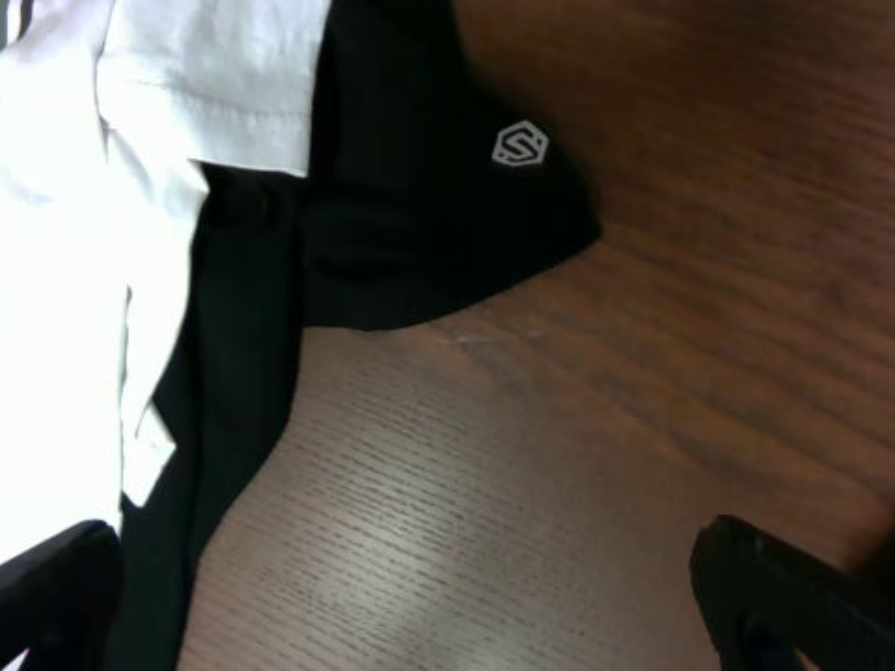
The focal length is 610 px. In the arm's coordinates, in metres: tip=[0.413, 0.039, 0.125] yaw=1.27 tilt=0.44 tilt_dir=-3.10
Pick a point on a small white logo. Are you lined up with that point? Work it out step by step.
Small white logo: at (523, 142)
Going straight down, the gripper lands at: (462, 410)
Error right in the picture ≈ 0.020 m
Error up in the picture ≈ 0.094 m
Picture right, in the arm's axes = (cos(yaw), sin(yaw)) = (cos(1.27), sin(1.27)) = (0.296, 0.955)
Picture up, in the arm's axes = (-sin(yaw), cos(yaw)) = (-0.955, 0.296)
Move = error right * picture right + error up * picture up = 0.020 * (0.296, 0.955) + 0.094 * (-0.955, 0.296) = (-0.084, 0.047) m
Target = tip + move = (0.413, 0.039) + (-0.084, 0.047) = (0.329, 0.086) m
Length of the move = sqrt((-0.084)^2 + 0.047^2) = 0.096 m
Lined up (within 0.02 m)? 0.096 >= 0.02, so no
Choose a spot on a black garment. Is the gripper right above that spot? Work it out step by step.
Black garment: at (370, 245)
Going straight down, the gripper lands at: (462, 410)
Error right in the picture ≈ -0.032 m
Error up in the picture ≈ 0.059 m
Picture right, in the arm's axes = (cos(yaw), sin(yaw)) = (cos(1.27), sin(1.27)) = (0.296, 0.955)
Picture up, in the arm's axes = (-sin(yaw), cos(yaw)) = (-0.955, 0.296)
Move = error right * picture right + error up * picture up = -0.032 * (0.296, 0.955) + 0.059 * (-0.955, 0.296) = (-0.066, -0.013) m
Target = tip + move = (0.413, 0.039) + (-0.066, -0.013) = (0.347, 0.026) m
Length of the move = sqrt((-0.066)^2 + (-0.013)^2) = 0.067 m
Lined up (within 0.02 m)? 0.067 >= 0.02, so no
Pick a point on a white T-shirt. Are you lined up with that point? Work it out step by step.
White T-shirt: at (8, 189)
Going straight down, the gripper lands at: (462, 410)
Error right in the picture ≈ -0.163 m
Error up in the picture ≈ 0.080 m
Picture right, in the arm's axes = (cos(yaw), sin(yaw)) = (cos(1.27), sin(1.27)) = (0.296, 0.955)
Picture up, in the arm's axes = (-sin(yaw), cos(yaw)) = (-0.955, 0.296)
Move = error right * picture right + error up * picture up = -0.163 * (0.296, 0.955) + 0.080 * (-0.955, 0.296) = (-0.125, -0.132) m
Target = tip + move = (0.413, 0.039) + (-0.125, -0.132) = (0.288, -0.093) m
Length of the move = sqrt((-0.125)^2 + (-0.132)^2) = 0.182 m
Lined up (within 0.02 m)? 0.182 >= 0.02, so no
